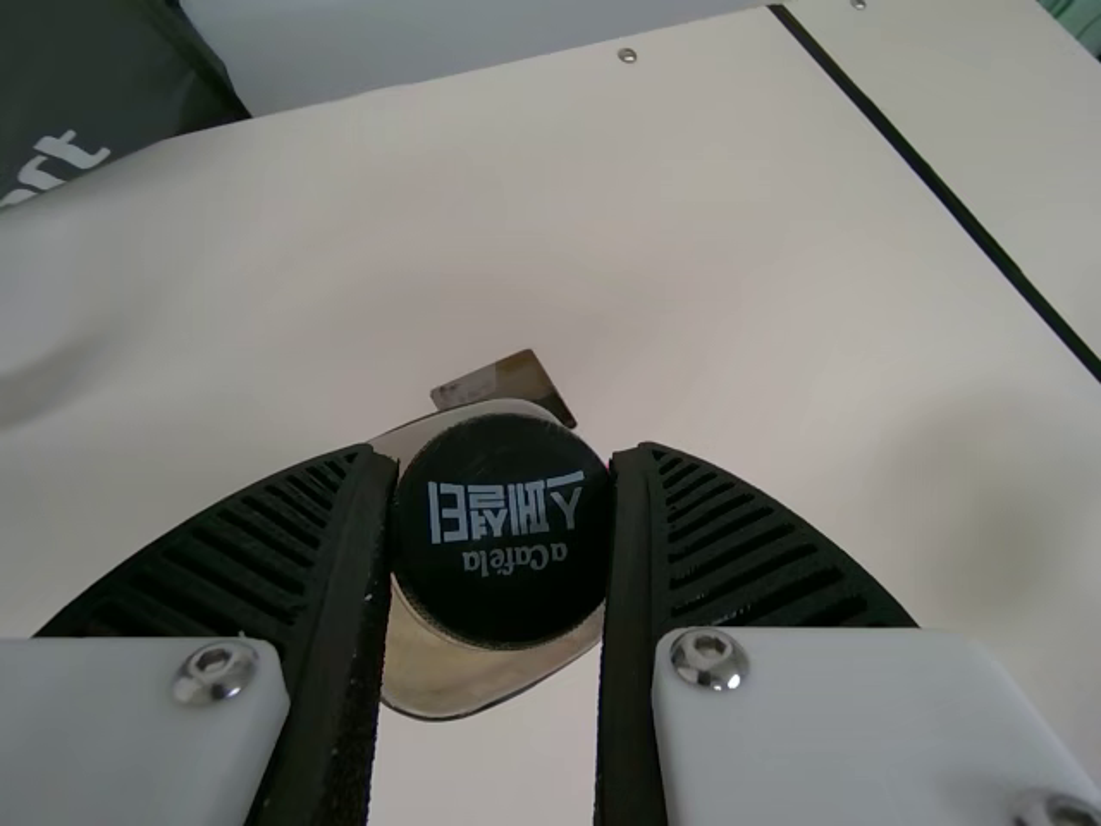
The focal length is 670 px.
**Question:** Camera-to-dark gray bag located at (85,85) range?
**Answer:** 291 millimetres.

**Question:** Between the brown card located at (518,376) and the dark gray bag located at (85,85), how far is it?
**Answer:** 235 millimetres.

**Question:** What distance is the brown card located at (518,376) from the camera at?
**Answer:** 360 millimetres.

